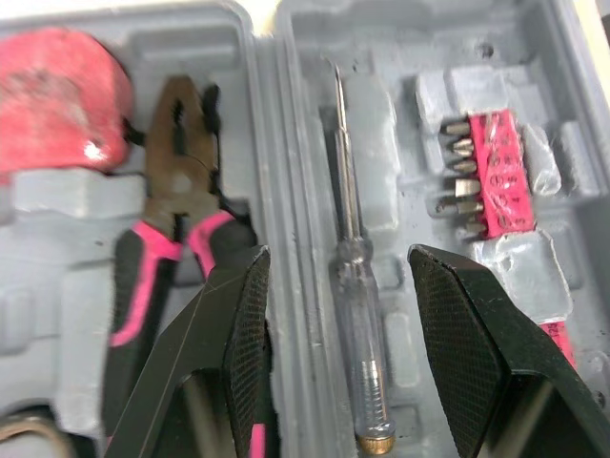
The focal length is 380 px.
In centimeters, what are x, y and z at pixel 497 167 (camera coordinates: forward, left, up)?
(13.8, -7.0, 2.3)

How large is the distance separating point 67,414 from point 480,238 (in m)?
0.15

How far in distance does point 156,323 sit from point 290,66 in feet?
0.35

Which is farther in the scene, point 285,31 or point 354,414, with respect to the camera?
point 285,31

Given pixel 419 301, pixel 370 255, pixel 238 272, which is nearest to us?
pixel 238 272

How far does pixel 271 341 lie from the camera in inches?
4.95

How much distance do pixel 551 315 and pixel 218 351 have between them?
116mm

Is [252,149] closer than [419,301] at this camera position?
No

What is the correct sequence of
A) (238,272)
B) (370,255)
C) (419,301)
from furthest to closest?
(370,255)
(419,301)
(238,272)

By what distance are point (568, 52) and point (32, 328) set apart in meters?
0.23

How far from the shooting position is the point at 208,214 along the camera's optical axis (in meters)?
0.13

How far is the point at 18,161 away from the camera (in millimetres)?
134

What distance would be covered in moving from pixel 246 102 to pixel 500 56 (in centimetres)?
11.1

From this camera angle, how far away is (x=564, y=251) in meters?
0.14

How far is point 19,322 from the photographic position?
5.16 inches

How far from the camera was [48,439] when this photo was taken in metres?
0.12

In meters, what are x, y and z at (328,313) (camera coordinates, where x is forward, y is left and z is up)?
(0.125, -0.007, -0.028)

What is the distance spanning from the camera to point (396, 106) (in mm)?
151

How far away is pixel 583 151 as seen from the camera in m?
0.14

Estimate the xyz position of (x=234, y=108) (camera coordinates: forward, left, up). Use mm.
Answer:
(144, 28, 46)

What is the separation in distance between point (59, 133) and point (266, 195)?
80 millimetres

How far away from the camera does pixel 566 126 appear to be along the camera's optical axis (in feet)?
0.48
